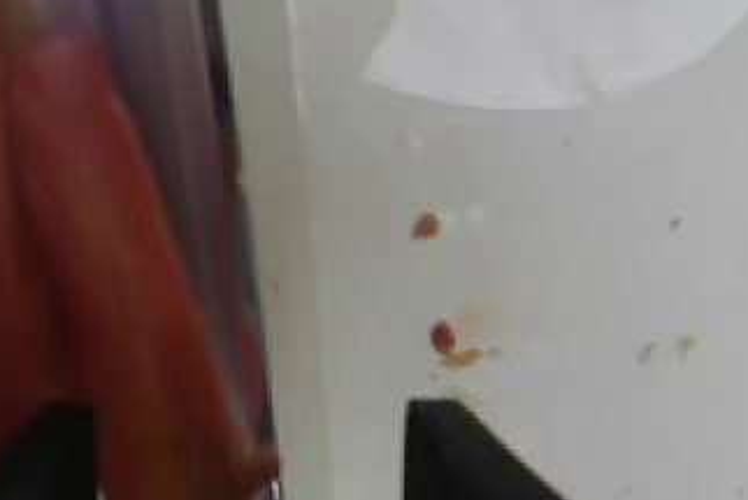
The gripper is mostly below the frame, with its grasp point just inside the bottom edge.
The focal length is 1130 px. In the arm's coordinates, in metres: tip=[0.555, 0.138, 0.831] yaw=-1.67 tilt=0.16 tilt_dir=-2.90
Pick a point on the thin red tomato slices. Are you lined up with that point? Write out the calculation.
Thin red tomato slices: pixel (154, 394)
Going straight down, the gripper lands at: (254, 485)
Error right in the picture ≈ -0.011 m
Error up in the picture ≈ 0.015 m
Picture right, in the arm's axes = (cos(yaw), sin(yaw)) = (cos(-1.67), sin(-1.67)) = (-0.099, -0.995)
Picture up, in the arm's axes = (-sin(yaw), cos(yaw)) = (0.995, -0.099)
Move = error right × picture right + error up × picture up = -0.011 × (-0.099, -0.995) + 0.015 × (0.995, -0.099) = (0.016, 0.009) m
New position = tip + move = (0.555, 0.138) + (0.016, 0.009) = (0.571, 0.147) m
Distance to move = √(0.016² + 0.009²) = 0.018 m
Lined up (within 0.02 m)? 0.018 < 0.02, so yes
